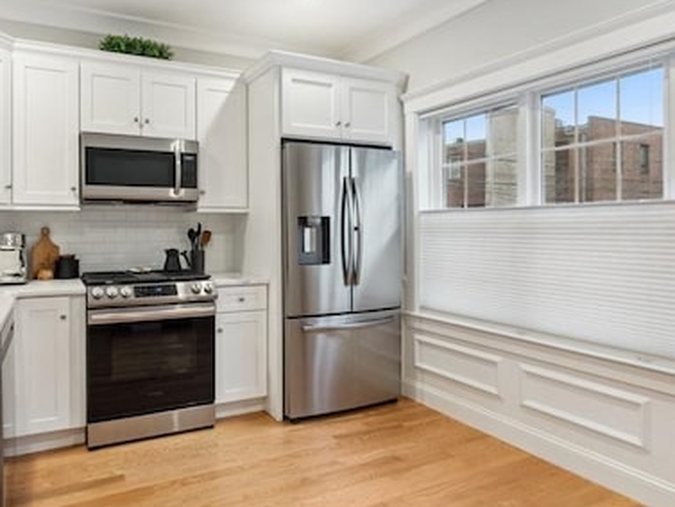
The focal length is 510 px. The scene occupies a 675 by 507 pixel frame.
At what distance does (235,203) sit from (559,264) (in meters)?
2.06

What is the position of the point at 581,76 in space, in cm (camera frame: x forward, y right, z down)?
(291, 127, -96)

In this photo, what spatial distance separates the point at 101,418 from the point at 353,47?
11.0ft

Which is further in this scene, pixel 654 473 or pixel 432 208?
pixel 432 208

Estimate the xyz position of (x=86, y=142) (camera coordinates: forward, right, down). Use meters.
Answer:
(2.99, -1.61, -0.71)

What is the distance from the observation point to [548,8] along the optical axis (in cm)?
293

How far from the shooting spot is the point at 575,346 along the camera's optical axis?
289 centimetres

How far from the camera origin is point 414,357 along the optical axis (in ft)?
12.7

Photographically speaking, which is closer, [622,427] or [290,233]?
[622,427]

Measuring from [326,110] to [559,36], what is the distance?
1.40 meters

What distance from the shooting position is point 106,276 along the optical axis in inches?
120

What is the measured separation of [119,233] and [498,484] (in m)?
2.77

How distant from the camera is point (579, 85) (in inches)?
118

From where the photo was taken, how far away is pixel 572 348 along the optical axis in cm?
288

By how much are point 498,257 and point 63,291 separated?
2.62 meters

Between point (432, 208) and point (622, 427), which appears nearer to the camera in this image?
point (622, 427)

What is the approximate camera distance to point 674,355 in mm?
2614

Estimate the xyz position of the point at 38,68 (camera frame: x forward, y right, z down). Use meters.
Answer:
(2.84, -1.87, -1.15)

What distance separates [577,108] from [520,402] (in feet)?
5.52

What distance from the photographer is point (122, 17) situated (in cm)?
329

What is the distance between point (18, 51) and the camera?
2.77m
